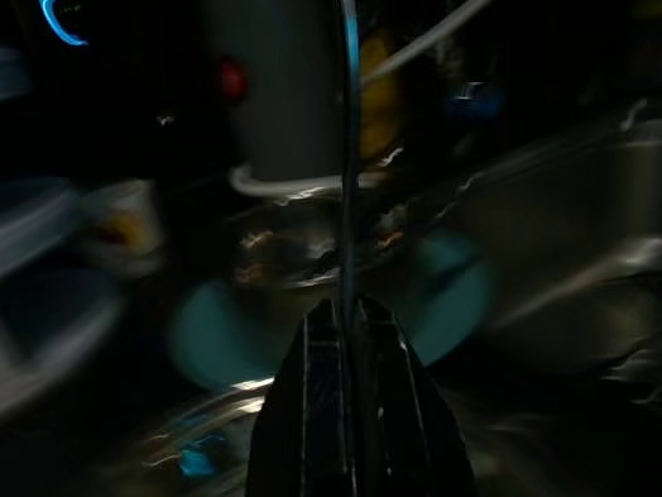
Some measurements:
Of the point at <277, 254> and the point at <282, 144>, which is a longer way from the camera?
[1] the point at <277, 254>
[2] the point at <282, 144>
2

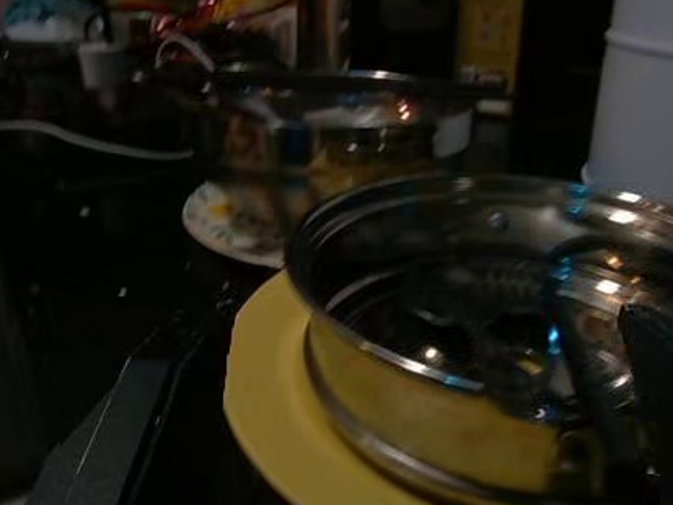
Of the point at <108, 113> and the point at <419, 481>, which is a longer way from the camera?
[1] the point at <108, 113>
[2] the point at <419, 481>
1

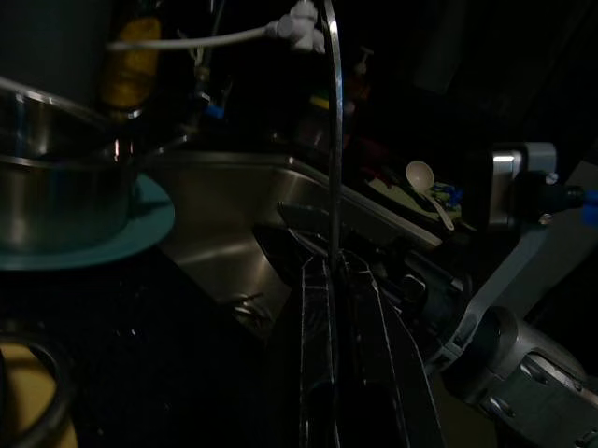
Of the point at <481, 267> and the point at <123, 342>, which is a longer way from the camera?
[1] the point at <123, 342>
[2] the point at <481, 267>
1

